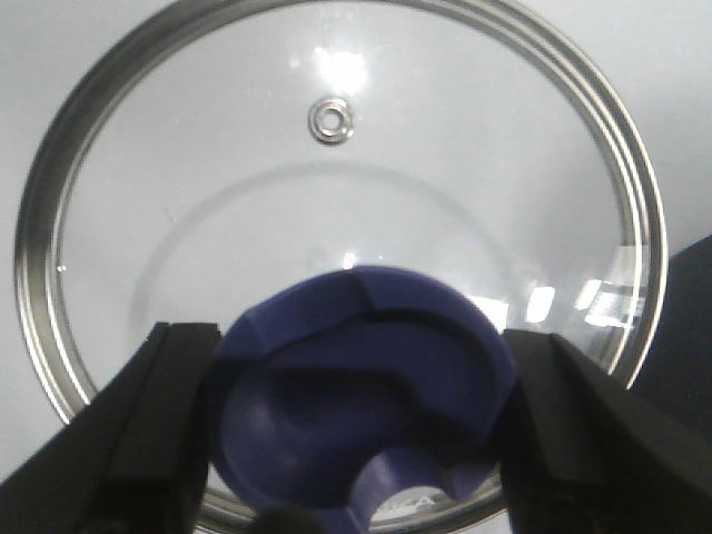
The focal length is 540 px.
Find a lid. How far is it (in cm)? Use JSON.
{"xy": [253, 147], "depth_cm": 21.2}
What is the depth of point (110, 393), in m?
0.09
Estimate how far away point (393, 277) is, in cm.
8.5
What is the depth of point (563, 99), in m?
0.22
